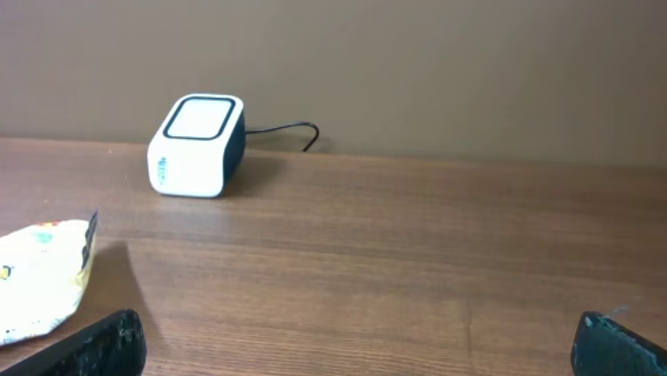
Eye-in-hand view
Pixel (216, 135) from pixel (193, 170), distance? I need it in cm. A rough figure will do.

5 cm

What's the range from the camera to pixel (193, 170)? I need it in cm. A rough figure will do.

51 cm

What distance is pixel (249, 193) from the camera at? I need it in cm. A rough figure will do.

54 cm

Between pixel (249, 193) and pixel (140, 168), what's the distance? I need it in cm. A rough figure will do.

17 cm

